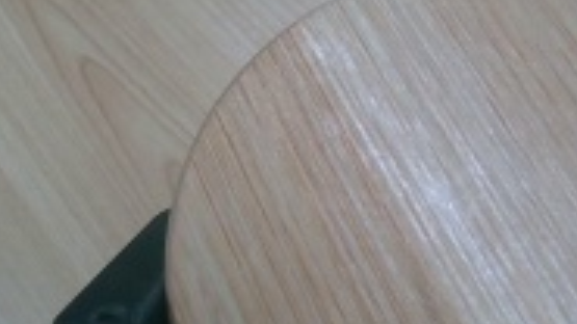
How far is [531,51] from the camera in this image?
76mm

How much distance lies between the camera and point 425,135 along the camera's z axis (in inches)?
2.87

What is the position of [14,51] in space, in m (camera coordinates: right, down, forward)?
(-0.129, -0.053, 0.357)

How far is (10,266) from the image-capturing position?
30.2 cm

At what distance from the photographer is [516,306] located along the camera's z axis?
0.207 ft

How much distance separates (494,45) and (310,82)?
2.2 centimetres

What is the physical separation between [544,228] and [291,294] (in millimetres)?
26

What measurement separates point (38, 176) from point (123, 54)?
0.228 feet

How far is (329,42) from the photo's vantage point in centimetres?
8.1

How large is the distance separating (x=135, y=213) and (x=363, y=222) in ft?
0.81

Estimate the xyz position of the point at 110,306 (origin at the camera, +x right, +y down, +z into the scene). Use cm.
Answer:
(-1.8, 1.5, 7.4)

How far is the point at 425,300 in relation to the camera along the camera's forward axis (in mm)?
65

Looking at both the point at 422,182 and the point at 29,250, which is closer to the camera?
the point at 422,182

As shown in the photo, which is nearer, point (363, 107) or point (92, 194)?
point (363, 107)

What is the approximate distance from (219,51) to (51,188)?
0.319ft

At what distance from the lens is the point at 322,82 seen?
0.257 ft

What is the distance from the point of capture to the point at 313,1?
0.34 m

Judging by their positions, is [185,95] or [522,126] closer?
[522,126]

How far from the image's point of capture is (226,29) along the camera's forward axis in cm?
34.3

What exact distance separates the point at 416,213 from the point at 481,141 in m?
0.01

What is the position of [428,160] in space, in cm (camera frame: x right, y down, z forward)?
(1.5, 0.0, 7.1)
